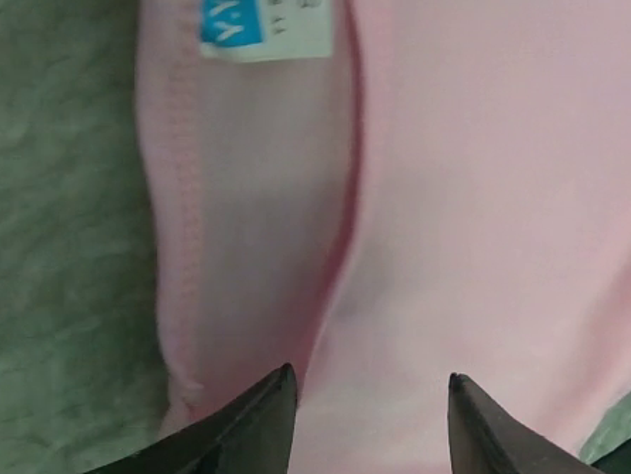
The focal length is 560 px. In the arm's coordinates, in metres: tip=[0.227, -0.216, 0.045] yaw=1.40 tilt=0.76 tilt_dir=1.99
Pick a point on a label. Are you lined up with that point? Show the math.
Label: pixel (261, 17)
Where the gripper would land if lowered straight down: (308, 334)
Gap right in the picture ≈ -0.011 m
Gap up in the picture ≈ 0.086 m
Picture right, in the arm's axes = (cos(yaw), sin(yaw)) = (cos(1.40), sin(1.40)) = (0.170, 0.985)
Picture up, in the arm's axes = (-sin(yaw), cos(yaw)) = (-0.985, 0.170)
Move = gap right × picture right + gap up × picture up = -0.011 × (0.170, 0.985) + 0.086 × (-0.985, 0.170) = (-0.087, 0.004) m
Target = tip + move = (0.227, -0.216) + (-0.087, 0.004) = (0.140, -0.212) m
Distance to move = √((-0.087)² + 0.004²) = 0.087 m
Lined up (within 0.02 m)? 0.087 ≥ 0.02, so no
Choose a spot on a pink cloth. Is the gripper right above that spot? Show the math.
Pink cloth: pixel (528, 171)
Where the gripper would land if lowered straight down: (308, 334)
Gap right in the picture ≈ 0.092 m
Gap up in the picture ≈ 0.038 m
Picture right, in the arm's axes = (cos(yaw), sin(yaw)) = (cos(1.40), sin(1.40)) = (0.170, 0.985)
Picture up, in the arm's axes = (-sin(yaw), cos(yaw)) = (-0.985, 0.170)
Move = gap right × picture right + gap up × picture up = 0.092 × (0.170, 0.985) + 0.038 × (-0.985, 0.170) = (-0.022, 0.097) m
Target = tip + move = (0.227, -0.216) + (-0.022, 0.097) = (0.205, -0.119) m
Distance to move = √((-0.022)² + 0.097²) = 0.099 m
Lined up (within 0.02 m)? 0.099 ≥ 0.02, so no
